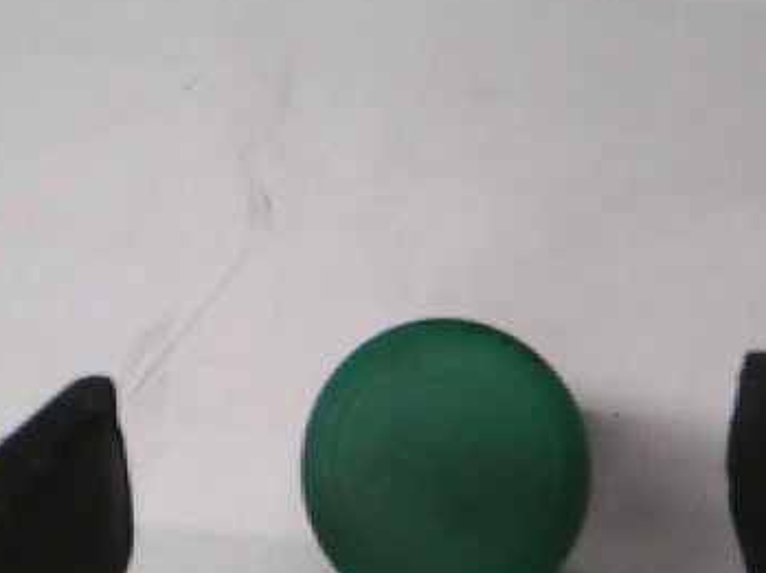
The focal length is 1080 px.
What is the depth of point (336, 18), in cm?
25.3
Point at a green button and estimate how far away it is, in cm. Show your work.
Pixel: (448, 475)
Opposite edges: (303, 472), (587, 472)
Apparent size = 587 - 303 = 284 px
True size: about 3.7 cm
Distance = focal length * true size / apparent size = 1080 * 3.7 / 284 = 14.1 cm
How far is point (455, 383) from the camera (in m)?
0.144
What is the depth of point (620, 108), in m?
0.240
